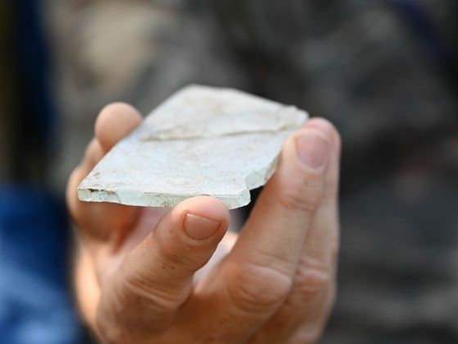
(1) What does the pale stone fragment at (x=195, y=151) measure lengthwise? Reply in plain English.
Solution: It's 7.8cm long.
